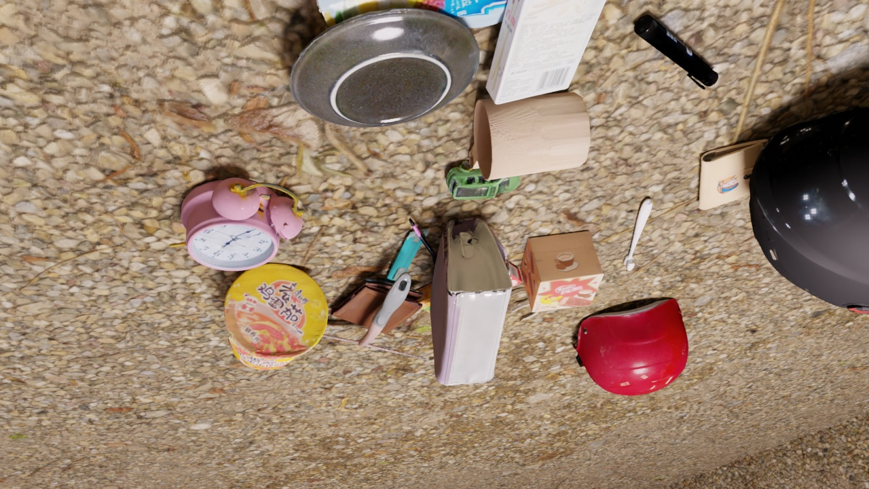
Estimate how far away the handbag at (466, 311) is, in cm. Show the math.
Opposite edges: (472, 218), (472, 383)
Actual size ≈ 22.6 cm
Size in pixels = 383 − 218 = 165 px
Focal length ≈ 620 px
Distance = focal length × actual size ÷ size in pixels = 620 × 22.6 ÷ 165 = 84.9 cm
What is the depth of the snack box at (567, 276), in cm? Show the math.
Opposite edges: (520, 271), (602, 271)
Actual size ≈ 12.1 cm
Size in pixels = 602 − 520 = 82 px
Distance = focal length × actual size ÷ size in pixels = 620 × 12.1 ÷ 82 = 91.5 cm
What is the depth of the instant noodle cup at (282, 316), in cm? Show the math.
Opposite edges: (275, 263), (275, 368)
Actual size ≈ 14.8 cm
Size in pixels = 368 − 263 = 105 px
Distance = focal length × actual size ÷ size in pixels = 620 × 14.8 ÷ 105 = 87.4 cm
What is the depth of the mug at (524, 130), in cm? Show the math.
Opposite edges: (472, 135), (590, 135)
Actual size ≈ 12.7 cm
Size in pixels = 590 − 472 = 118 px
Distance = focal length × actual size ÷ size in pixels = 620 × 12.7 ÷ 118 = 66.7 cm
